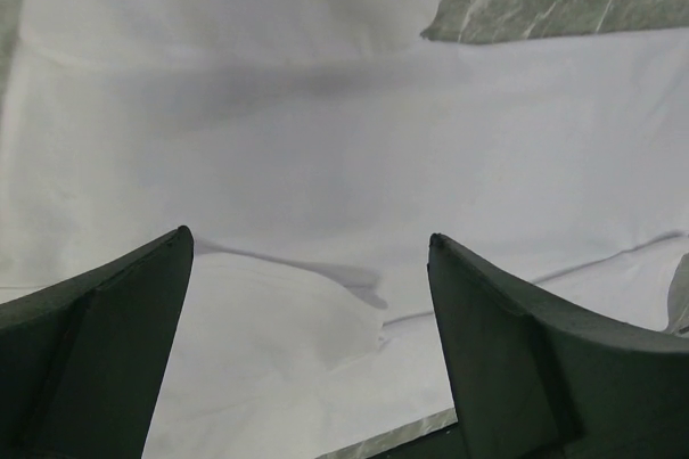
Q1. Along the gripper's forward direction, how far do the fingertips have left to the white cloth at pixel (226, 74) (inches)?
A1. Close to 4 inches.

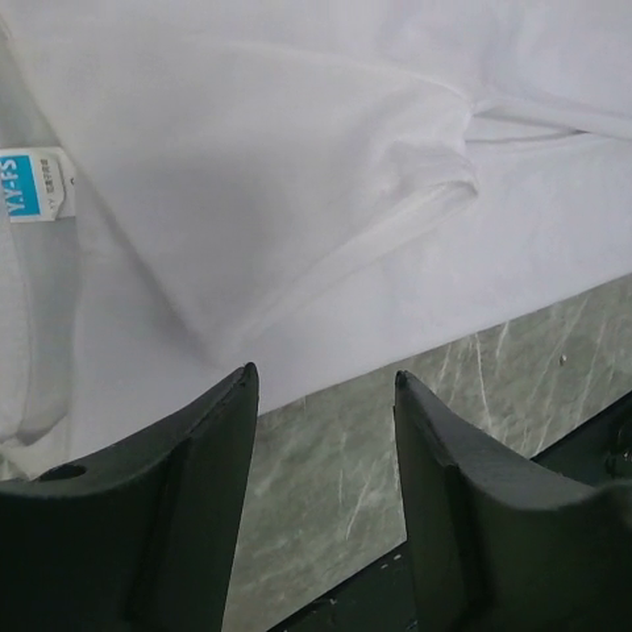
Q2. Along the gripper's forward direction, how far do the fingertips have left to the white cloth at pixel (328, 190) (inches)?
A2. Close to 5 inches.

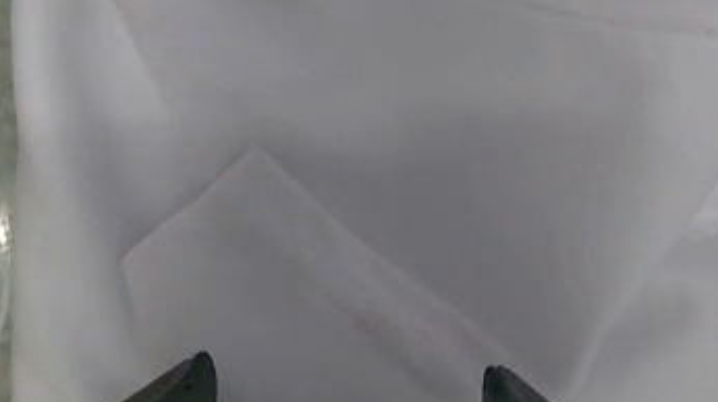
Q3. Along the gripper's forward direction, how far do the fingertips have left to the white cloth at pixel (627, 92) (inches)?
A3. Close to 3 inches.

